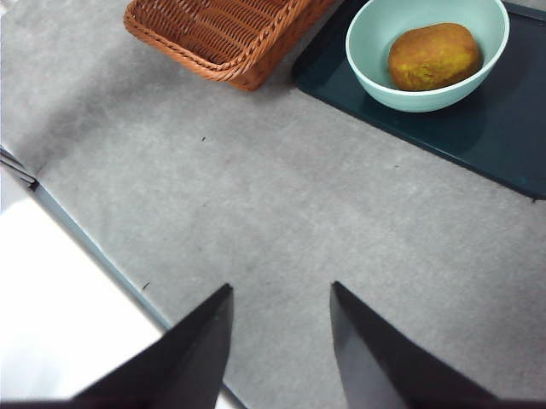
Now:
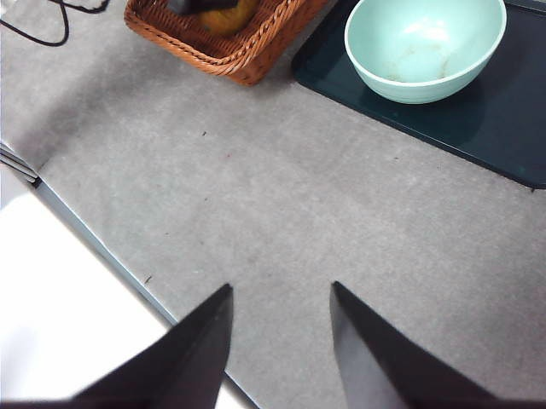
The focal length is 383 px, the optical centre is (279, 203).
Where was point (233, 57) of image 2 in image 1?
[233, 63]
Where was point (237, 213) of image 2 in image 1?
[236, 220]
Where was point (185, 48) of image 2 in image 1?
[185, 53]
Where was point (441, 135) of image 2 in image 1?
[442, 143]
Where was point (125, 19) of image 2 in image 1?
[125, 22]
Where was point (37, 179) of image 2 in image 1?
[34, 183]
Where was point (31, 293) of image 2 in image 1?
[28, 298]
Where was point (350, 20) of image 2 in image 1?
[351, 26]
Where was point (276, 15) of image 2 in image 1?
[277, 21]
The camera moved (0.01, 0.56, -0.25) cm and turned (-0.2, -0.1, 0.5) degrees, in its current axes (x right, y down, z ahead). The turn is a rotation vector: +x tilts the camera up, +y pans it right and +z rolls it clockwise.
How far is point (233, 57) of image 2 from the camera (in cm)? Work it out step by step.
Match in image 1: (233, 63)
Lens distortion: small
With the camera's turn undone = (233, 63) rotated by (0.2, 0.1, -0.5) degrees = (232, 62)
Disparity in y = 62 - 57 = 5 px, too small to triangulate
Estimated depth ≈ 34.8 cm
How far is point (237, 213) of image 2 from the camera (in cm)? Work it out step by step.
Match in image 1: (236, 220)
Lens distortion: small
With the camera's turn undone = (236, 220) rotated by (0.2, 0.1, -0.5) degrees = (237, 219)
Disparity in y = 219 - 213 = 6 px, too small to triangulate
Estimated depth ≈ 35.8 cm
